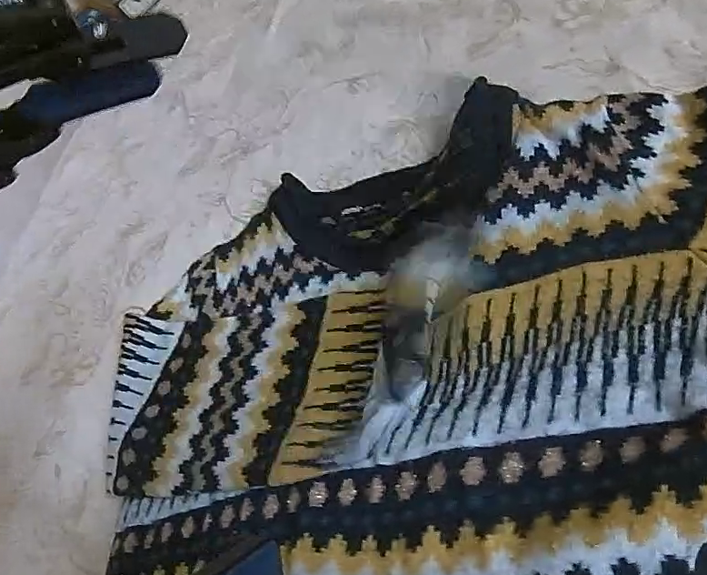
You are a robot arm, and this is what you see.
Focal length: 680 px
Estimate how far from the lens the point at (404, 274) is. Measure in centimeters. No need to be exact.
35 centimeters.

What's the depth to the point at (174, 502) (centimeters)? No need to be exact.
37 centimeters.

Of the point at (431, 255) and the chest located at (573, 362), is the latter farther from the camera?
No.

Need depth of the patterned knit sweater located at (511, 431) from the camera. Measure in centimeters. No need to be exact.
26 centimeters.

